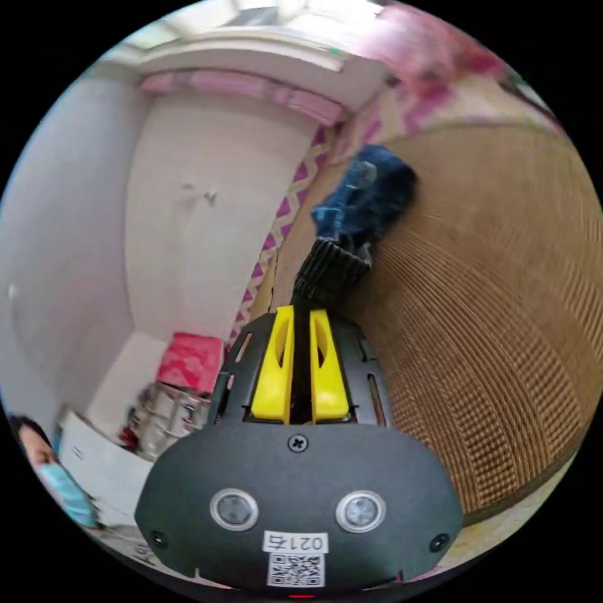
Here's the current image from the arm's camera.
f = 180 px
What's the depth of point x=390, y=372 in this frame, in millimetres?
343 millimetres

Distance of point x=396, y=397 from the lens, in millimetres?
330 millimetres

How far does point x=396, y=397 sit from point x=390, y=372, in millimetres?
61 millimetres

